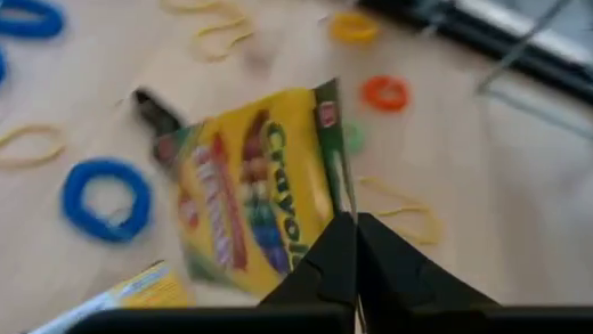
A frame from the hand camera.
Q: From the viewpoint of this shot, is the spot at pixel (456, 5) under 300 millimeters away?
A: no
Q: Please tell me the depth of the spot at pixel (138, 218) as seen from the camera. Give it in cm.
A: 22.4
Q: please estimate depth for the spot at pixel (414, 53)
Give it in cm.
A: 44.3
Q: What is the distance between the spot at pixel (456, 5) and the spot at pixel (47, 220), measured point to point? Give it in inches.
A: 20.8
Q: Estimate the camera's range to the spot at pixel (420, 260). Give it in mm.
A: 73
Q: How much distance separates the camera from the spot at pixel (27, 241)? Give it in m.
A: 0.207
